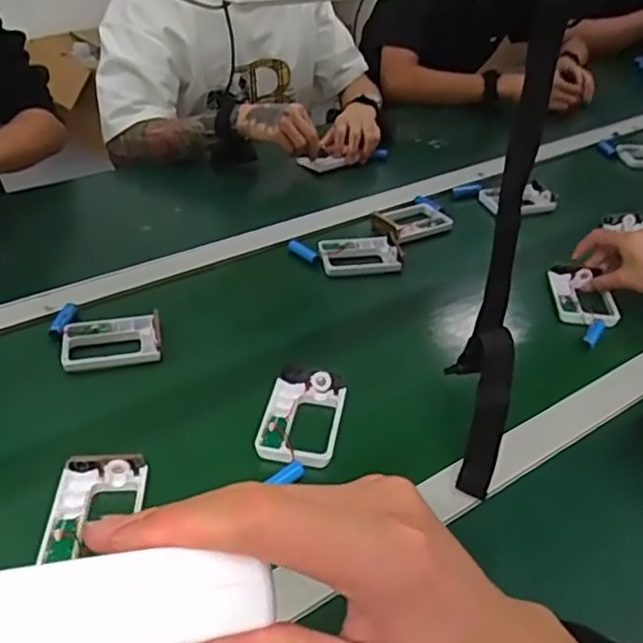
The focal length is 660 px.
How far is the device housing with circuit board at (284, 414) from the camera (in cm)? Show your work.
Edges: (306, 370), (284, 464)
Real span ≈ 9.0 cm
Span in pixels = √((306 - 284)² + (464 - 370)²) = 97 px
Distance = focal length · real span / span in pixels = 660 · 9.0 / 97 = 61.2 cm
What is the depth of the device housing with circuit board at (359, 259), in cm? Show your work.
Edges: (320, 259), (399, 253)
Real span ≈ 10.3 cm
Span in pixels = √((399 - 320)² + (259 - 253)²) = 79 px
Distance = focal length · real span / span in pixels = 660 · 10.3 / 79 = 86.1 cm
